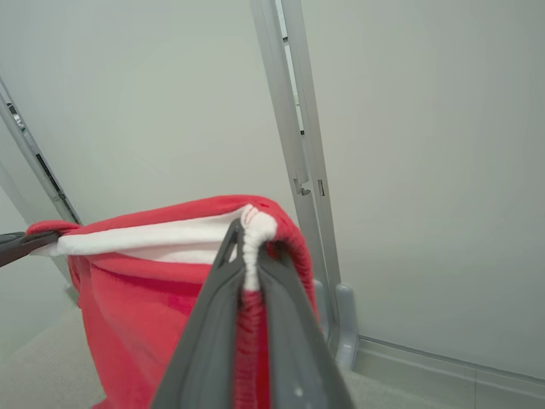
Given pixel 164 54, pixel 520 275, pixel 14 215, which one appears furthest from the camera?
pixel 14 215

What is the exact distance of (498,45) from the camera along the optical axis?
35.9cm

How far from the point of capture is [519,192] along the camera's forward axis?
1.391ft

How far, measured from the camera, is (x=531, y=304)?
1.610 feet

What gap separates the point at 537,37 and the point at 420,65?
0.403 feet

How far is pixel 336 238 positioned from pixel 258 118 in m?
0.290

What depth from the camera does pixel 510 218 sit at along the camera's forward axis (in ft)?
1.462

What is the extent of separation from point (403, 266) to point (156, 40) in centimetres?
66.7

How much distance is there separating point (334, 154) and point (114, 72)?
21.88 inches

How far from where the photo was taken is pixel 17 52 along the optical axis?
0.720 meters

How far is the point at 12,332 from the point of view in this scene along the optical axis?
0.772 m

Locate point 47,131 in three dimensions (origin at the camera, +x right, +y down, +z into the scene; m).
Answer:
(-0.785, -0.256, 0.887)

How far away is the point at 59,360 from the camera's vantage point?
0.422m

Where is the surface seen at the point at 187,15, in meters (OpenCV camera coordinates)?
(-0.156, -0.350, 0.496)

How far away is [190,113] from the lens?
600 mm

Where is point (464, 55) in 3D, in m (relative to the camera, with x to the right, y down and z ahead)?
(0.245, -0.191, 0.377)

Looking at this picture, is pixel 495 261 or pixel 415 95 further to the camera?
pixel 495 261

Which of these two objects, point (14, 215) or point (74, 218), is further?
point (74, 218)

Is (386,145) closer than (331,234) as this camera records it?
Yes

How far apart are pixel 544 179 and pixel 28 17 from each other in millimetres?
1170

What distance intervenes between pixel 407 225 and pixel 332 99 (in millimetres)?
255

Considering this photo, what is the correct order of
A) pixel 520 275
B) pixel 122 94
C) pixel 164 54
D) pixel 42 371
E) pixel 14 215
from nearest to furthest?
pixel 42 371, pixel 520 275, pixel 164 54, pixel 122 94, pixel 14 215

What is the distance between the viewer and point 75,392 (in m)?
0.364
